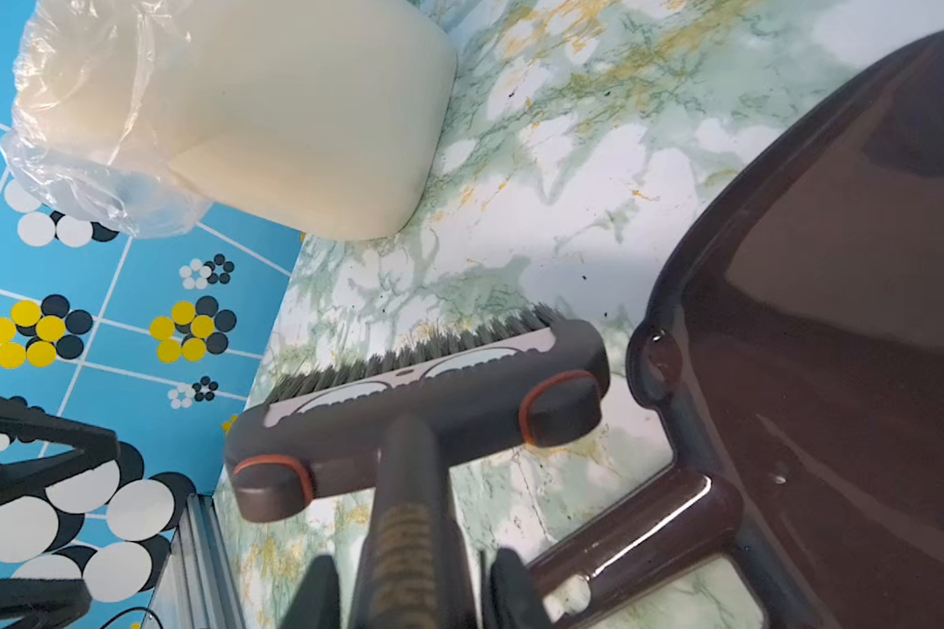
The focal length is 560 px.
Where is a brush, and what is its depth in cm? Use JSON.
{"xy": [502, 387], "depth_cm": 17.5}
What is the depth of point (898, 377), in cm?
16.1
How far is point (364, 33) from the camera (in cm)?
40.4
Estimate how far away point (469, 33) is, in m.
0.462
